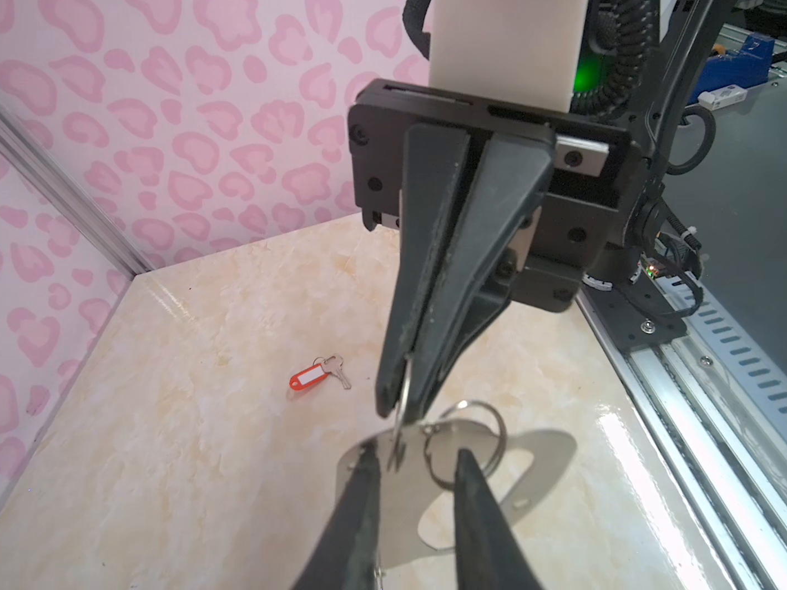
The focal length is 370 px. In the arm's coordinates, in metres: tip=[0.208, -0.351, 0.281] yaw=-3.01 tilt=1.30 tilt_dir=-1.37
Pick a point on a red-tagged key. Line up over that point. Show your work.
Red-tagged key: at (316, 378)
Where the gripper would land: below the image
Error right in the image ≈ -0.179 m
Error up in the image ≈ 0.204 m
Image right, in the arm's axes = (cos(yaw), sin(yaw)) = (cos(-3.01), sin(-3.01)) = (-0.991, -0.131)
Image up, in the arm's axes = (-sin(yaw), cos(yaw)) = (0.131, -0.991)
Move = error right · image right + error up · image up = -0.179 · (-0.991, -0.131) + 0.204 · (0.131, -0.991) = (0.204, -0.179) m
New position = tip + move = (0.208, -0.351) + (0.204, -0.179) = (0.412, -0.530) m
Length of the move = √(0.204² + (-0.179)²) = 0.271 m
Already lined up (within 0.02 m)? 0.271 ≥ 0.02, so no
